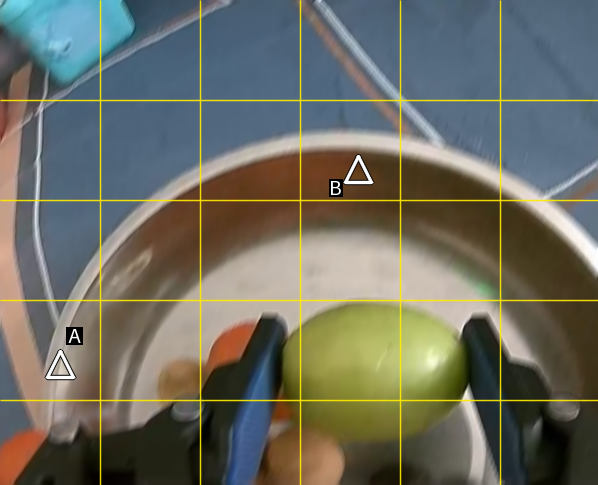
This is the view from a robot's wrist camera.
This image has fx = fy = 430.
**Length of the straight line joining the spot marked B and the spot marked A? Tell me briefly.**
My estimate is 14.5 cm.

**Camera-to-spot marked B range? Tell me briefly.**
15.9 cm from the camera.

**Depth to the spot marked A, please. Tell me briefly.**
It's roughly 15.4 cm from the lens.

